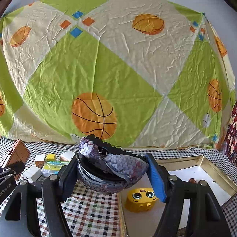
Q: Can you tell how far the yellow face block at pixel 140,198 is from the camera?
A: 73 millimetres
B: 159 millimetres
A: B
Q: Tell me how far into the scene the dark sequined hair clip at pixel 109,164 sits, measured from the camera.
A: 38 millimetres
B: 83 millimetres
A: B
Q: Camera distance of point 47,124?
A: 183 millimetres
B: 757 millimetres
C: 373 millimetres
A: C
